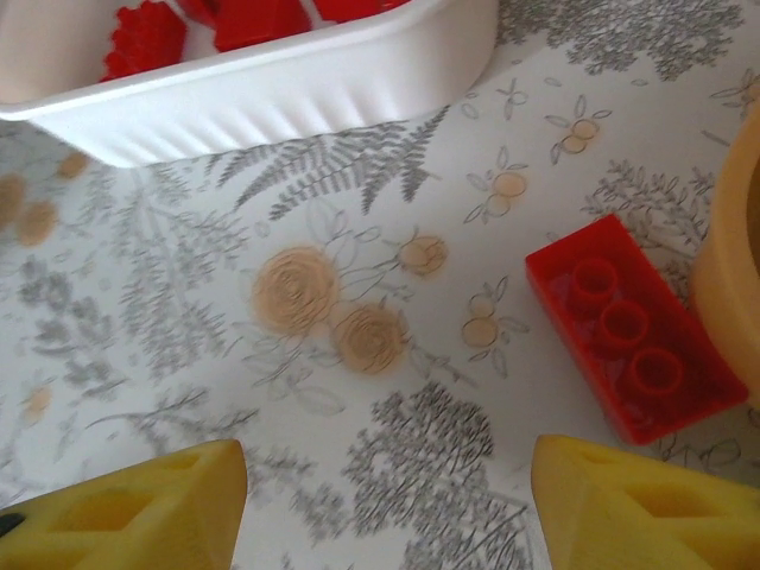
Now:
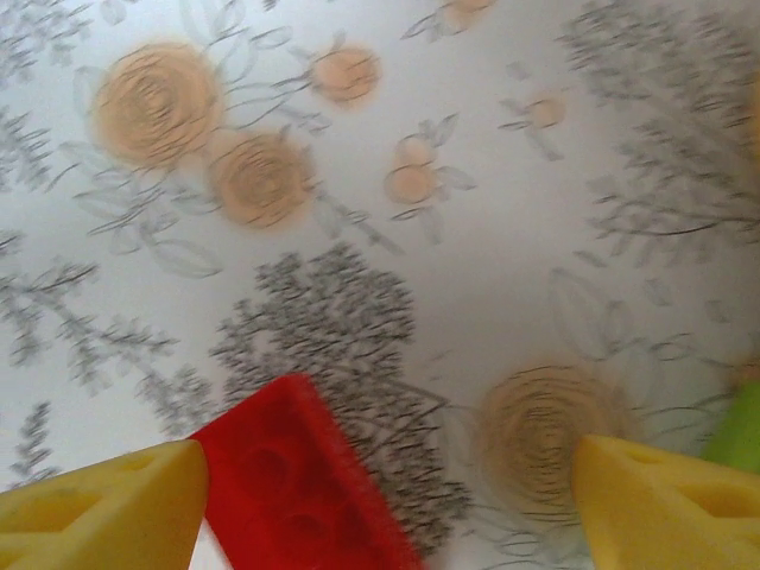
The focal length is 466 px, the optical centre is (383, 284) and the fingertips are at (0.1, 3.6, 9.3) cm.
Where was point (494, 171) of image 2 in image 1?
[542, 316]
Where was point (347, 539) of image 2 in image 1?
out of view
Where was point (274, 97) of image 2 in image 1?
[374, 276]
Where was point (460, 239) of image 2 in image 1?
[522, 372]
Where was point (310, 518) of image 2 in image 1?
out of view
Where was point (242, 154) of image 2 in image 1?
[355, 320]
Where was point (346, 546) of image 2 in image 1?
out of view
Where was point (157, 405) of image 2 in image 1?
[305, 515]
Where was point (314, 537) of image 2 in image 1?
out of view
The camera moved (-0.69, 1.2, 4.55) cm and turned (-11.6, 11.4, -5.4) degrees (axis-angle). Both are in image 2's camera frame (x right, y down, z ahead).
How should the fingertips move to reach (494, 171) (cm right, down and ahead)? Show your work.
Match in image 1: (542, 316)
Lens distortion: small
With the camera's turn undone = (542, 316) rotated by (11.6, -11.4, 5.4) degrees = (445, 232)
Parallax in y = 232 - 171 = 61 px
Pixels from centre = 232 - 284 = -52 px
Depth = (focal length · move down - pixels from centre · move ahead) / parallax = (466 · 1.2 - (-52) · 4.55) / 61 = (559.2 - (-236.6)) / 61 = 795.8 / 61 = 13.0 cm
Right of the camera = (x - centre x) · depth / focal length = (494 - 383) · 13.0 / 466 = 3.1 cm
Down from the camera = (y - centre y) · depth / focal length = (171 - 284) · 13.0 / 466 = -3.2 cm
From the fingertips = (right, down, depth) - fingertips = (3.1, -3.2, 13.0) - (0.1, 3.6, 9.3) = (3.0, -6.8, 3.7) cm
Between the fingers? no
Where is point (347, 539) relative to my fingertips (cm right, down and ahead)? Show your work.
Match in image 1: out of view, so can't triangulate
Depth ≈ 9.6 cm
Right of the camera = (x - centre x) · depth / focal length = (347 - 383) · 9.6 / 466 = -0.7 cm
Down from the camera = (y - centre y) · depth / focal length = (539 - 284) · 9.6 / 466 = 5.3 cm
From the fingertips = (right, down, depth) - fingertips = (-0.7, 5.3, 9.6) - (0.1, 3.6, 9.3) = (-0.8, 1.7, 0.3) cm
Between the fingers? maybe
